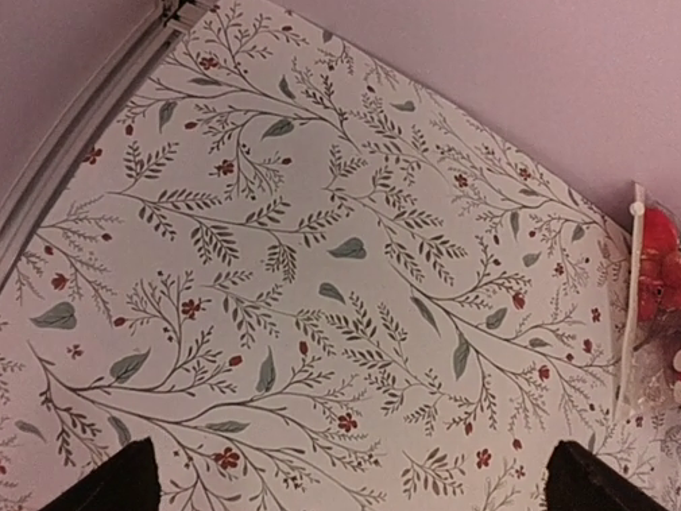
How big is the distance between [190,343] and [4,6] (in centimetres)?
25.5

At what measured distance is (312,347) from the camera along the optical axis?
0.33 metres

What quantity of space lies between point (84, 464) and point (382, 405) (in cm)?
21.9

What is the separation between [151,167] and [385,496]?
1.000ft

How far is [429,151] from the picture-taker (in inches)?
16.78

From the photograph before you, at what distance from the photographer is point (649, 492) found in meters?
0.40

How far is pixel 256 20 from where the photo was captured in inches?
15.92

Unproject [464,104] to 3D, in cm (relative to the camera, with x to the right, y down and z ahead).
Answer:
(13.2, -16.1, 46.0)

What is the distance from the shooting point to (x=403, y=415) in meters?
0.34

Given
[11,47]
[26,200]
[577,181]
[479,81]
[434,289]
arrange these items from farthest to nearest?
[577,181] > [479,81] > [434,289] > [26,200] > [11,47]

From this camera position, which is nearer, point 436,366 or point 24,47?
point 24,47

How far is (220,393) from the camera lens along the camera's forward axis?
0.30 meters

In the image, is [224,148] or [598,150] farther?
[598,150]

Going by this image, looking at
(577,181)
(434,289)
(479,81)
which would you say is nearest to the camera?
(434,289)

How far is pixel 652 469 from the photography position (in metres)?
0.42

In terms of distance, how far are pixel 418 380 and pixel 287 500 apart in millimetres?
137

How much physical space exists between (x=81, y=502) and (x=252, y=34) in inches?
16.48

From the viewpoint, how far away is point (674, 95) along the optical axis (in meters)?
0.34

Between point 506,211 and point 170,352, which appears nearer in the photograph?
point 170,352

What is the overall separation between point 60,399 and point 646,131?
22.38 inches

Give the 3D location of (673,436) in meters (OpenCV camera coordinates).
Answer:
(0.418, 0.233, 0.445)

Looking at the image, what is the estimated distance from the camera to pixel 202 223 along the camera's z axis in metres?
0.33

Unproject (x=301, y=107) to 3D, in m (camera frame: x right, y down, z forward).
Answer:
(-0.035, -0.131, 0.391)
